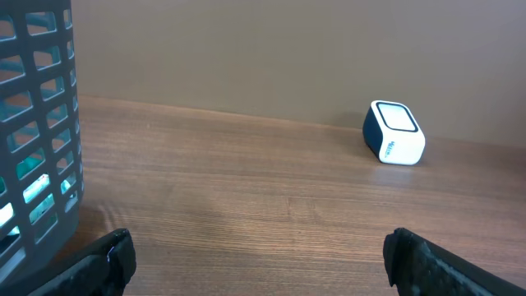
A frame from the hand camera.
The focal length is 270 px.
Q: Lateral offset direction of the basket located at column 41, row 164 relative to the TCP: left or right?
A: My answer: left.
Q: Suppose you drive the end effector forward by 2.7 in. Would you still come up short of the basket located at column 41, row 164? Write 1 for yes and 0 for no.
A: 1
